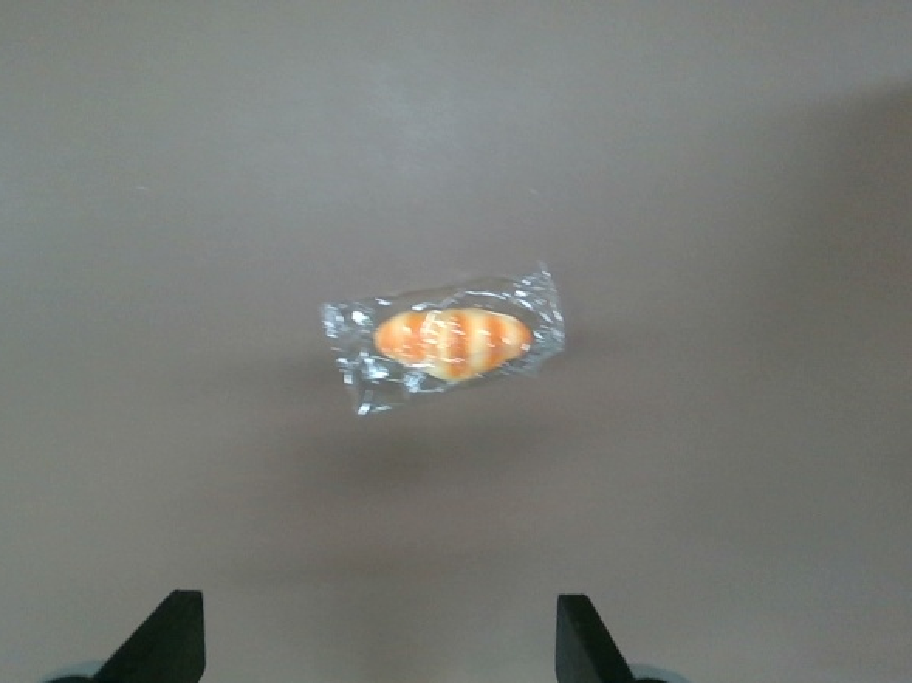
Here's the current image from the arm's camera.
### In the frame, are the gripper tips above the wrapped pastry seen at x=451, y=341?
no

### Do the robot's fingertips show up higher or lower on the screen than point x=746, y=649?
higher

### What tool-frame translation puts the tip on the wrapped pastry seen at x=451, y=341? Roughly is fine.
right by 4 cm; up by 2 cm; forward by 37 cm

